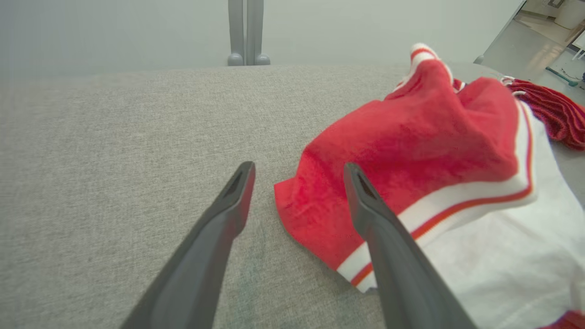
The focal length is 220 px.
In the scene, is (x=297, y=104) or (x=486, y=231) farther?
(x=297, y=104)

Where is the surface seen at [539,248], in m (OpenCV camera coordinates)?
(0.116, 0.043, 0.098)

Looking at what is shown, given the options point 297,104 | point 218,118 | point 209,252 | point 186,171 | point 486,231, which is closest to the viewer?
point 209,252

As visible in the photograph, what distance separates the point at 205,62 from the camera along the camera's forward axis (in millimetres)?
564

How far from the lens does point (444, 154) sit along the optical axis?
0.283 ft

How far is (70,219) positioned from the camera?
13.5 centimetres

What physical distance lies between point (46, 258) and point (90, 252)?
2.4 cm

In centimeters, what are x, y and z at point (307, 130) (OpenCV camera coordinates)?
(1.5, -2.7, 22.0)

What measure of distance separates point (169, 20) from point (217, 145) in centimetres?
44.7

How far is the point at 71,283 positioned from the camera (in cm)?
11.4

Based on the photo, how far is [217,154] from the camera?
0.606 feet

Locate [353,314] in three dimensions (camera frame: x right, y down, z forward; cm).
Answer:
(3.5, 9.2, 12.8)

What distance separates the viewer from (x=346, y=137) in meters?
0.12

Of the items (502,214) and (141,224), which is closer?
(502,214)

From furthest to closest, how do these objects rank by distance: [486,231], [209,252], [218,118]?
[218,118] > [486,231] > [209,252]

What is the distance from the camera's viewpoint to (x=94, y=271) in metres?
0.12

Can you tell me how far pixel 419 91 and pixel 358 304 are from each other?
0.12 metres

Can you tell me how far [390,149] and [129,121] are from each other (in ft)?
0.70

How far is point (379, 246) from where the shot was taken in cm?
6.8

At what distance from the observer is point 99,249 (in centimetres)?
12.7

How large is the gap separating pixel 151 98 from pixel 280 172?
6.27 inches

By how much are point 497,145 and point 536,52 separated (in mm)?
3432

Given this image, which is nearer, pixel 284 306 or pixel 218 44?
pixel 284 306
